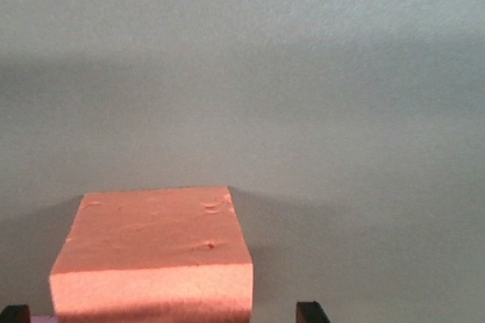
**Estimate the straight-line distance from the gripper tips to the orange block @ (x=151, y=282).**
Approximately 40 mm.

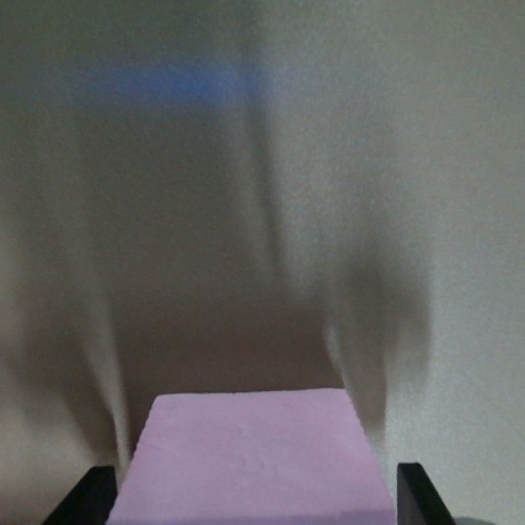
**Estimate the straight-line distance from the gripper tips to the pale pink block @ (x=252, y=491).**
Approximately 52 mm.

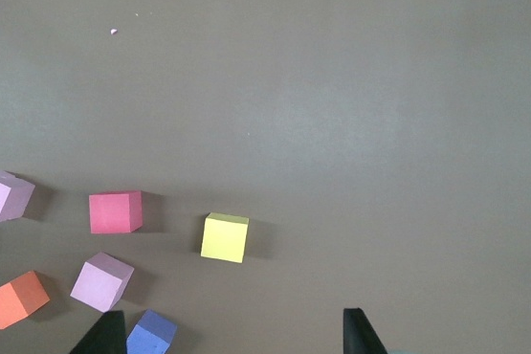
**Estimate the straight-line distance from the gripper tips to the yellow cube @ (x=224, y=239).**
Approximately 393 mm.

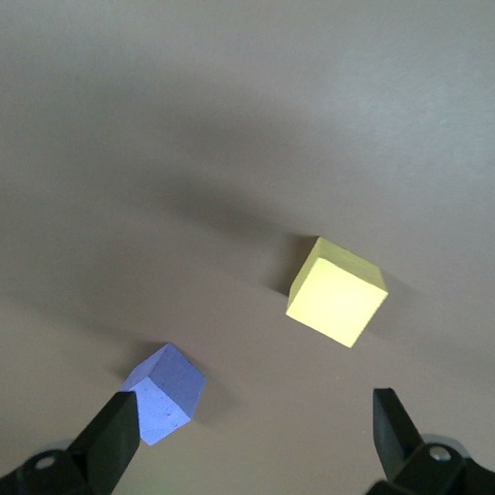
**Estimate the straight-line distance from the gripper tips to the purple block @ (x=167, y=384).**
Approximately 250 mm.

